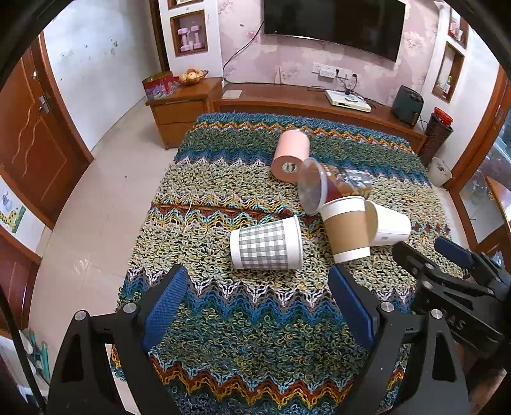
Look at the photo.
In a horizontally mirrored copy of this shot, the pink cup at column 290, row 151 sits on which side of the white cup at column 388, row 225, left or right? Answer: Right
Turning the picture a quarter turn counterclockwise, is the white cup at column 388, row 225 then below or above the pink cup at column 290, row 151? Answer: Above
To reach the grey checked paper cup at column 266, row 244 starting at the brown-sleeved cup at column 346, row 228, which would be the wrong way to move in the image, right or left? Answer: Right
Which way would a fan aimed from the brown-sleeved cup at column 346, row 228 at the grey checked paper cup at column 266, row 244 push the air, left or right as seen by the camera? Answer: Left
